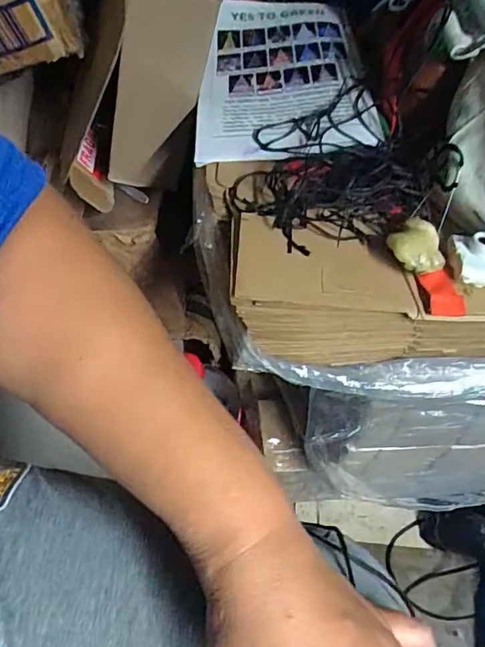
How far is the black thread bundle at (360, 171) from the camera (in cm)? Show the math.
Endpoints: (229, 205), (462, 155)
Real size ~ 18.8 cm
Apparent size = sqrt((462 - 229)**2 + (205 - 155)**2) = 238 px
Focal length ~ 520 px
Depth = focal length * real size / apparent size = 520 * 18.8 / 238 = 41.1 cm
